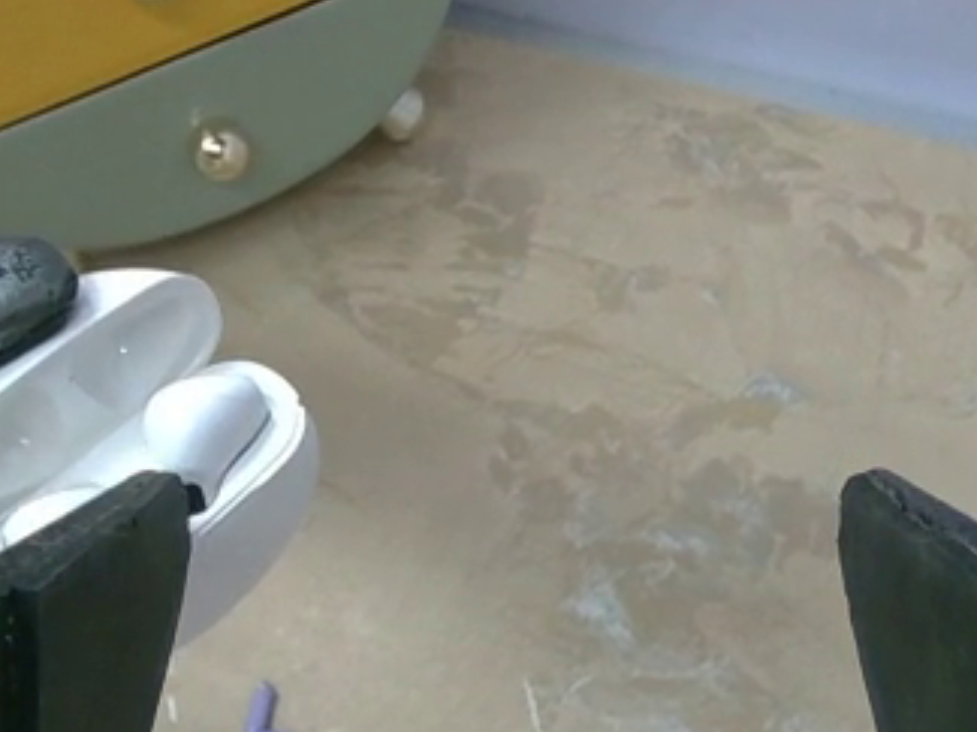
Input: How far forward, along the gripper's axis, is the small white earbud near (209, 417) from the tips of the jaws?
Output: 1.2cm
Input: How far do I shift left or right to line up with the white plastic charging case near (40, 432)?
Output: Left 6.1cm
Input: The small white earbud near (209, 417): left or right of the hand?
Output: Left
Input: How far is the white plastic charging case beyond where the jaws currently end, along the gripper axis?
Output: 0.8cm
